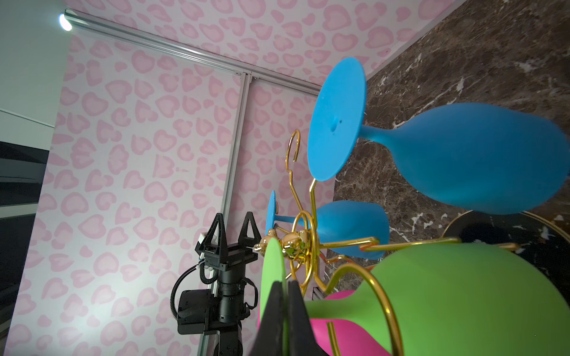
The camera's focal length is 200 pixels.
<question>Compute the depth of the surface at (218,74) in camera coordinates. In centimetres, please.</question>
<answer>The camera is 73.8 centimetres from the surface at (218,74).</answer>
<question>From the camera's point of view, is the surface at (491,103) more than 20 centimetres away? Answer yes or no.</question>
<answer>Yes</answer>
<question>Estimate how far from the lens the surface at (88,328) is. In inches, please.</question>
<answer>I'd estimate 24.5 inches.</answer>
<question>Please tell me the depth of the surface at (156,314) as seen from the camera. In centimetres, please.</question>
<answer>Looks like 66.8 centimetres.</answer>
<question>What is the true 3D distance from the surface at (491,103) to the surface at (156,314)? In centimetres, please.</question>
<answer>Roughly 98.8 centimetres in a straight line.</answer>
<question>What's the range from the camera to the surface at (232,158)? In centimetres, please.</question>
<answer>That's 71.2 centimetres.</answer>
